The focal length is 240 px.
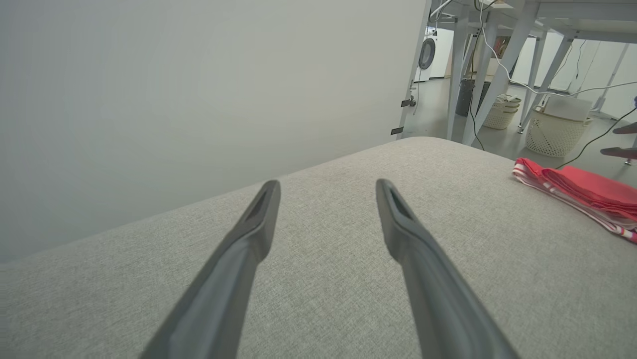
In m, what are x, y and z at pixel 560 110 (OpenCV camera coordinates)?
(1.338, -0.331, 1.275)

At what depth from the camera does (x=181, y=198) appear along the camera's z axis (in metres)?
0.492

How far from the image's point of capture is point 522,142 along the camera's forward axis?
1501 millimetres

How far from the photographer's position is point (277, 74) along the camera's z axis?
1.641ft

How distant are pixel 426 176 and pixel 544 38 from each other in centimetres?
184.7

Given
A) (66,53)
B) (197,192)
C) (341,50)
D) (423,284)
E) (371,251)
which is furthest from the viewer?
(341,50)

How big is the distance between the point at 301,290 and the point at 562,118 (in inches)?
68.52

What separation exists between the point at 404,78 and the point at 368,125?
185 mm

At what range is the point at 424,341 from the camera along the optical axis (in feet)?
0.203

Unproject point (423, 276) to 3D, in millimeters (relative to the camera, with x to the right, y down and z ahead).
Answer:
(30, 30, 67)

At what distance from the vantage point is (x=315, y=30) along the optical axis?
0.506 meters

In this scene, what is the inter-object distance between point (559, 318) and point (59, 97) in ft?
2.023

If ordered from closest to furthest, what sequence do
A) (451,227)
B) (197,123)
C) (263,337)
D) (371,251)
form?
(263,337), (371,251), (451,227), (197,123)

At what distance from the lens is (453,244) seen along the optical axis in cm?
23.7

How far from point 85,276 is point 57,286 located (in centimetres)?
1.9

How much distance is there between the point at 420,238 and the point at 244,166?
510 mm

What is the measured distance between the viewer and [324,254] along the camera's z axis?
8.56 inches

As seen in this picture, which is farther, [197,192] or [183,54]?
[197,192]

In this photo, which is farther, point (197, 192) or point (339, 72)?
point (339, 72)

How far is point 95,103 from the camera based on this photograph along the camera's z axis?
35.5cm

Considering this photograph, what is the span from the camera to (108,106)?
1.200 feet

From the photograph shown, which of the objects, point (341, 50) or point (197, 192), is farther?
point (341, 50)

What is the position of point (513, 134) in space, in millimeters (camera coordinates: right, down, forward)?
(1358, -251, 1636)
